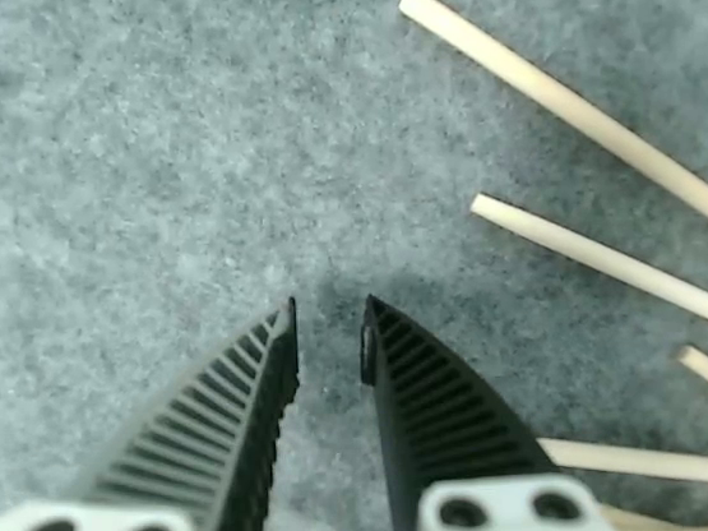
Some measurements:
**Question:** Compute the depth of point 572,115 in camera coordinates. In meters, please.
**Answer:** Looks like 0.117 meters.

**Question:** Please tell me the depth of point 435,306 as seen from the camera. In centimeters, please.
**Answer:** I'd say 12.5 centimeters.

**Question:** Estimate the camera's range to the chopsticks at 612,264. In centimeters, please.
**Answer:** 12.4 centimeters.

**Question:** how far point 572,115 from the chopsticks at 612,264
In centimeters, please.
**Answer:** Around 3.3 centimeters, point to point.

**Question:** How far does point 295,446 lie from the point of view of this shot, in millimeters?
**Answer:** I'd say 129 millimeters.

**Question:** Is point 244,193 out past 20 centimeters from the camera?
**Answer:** No

